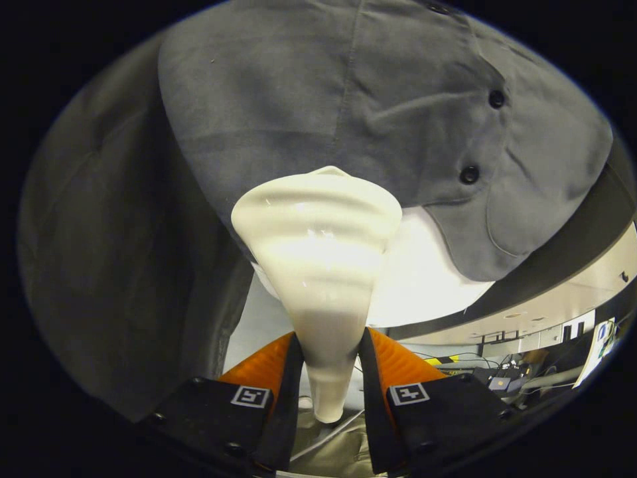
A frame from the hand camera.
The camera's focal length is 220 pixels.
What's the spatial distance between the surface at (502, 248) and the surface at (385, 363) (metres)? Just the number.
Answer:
0.160
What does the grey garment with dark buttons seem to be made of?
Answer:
It seems to be made of woven fabric.
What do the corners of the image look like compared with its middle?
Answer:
The corners are black, while the middle is well lit.
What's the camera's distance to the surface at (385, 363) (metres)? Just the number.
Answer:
0.088
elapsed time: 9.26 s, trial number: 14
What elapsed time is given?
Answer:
9.26 s
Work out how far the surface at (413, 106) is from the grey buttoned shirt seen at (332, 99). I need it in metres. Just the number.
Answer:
0.048
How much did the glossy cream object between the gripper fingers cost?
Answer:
The photo can't show its price.
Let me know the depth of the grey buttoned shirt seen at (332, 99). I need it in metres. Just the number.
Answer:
0.103
